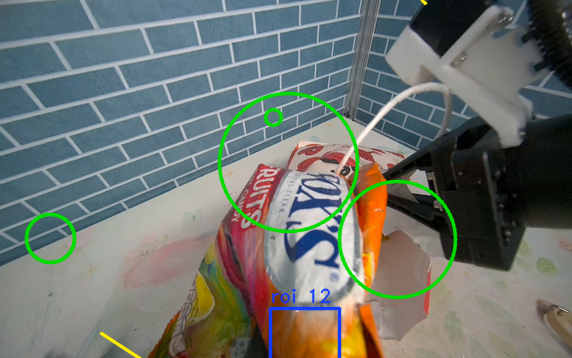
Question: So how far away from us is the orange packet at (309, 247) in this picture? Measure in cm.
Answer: 6.8 cm.

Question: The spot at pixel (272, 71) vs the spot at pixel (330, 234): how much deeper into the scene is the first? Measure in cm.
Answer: 43.5 cm.

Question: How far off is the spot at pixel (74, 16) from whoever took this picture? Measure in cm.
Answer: 29.3 cm.

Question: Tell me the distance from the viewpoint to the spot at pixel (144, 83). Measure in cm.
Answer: 37.7 cm.

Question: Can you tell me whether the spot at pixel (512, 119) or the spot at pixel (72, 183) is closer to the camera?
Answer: The spot at pixel (512, 119).

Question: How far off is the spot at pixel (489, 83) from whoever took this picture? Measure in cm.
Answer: 10.5 cm.

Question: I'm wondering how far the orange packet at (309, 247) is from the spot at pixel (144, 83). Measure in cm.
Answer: 45.7 cm.

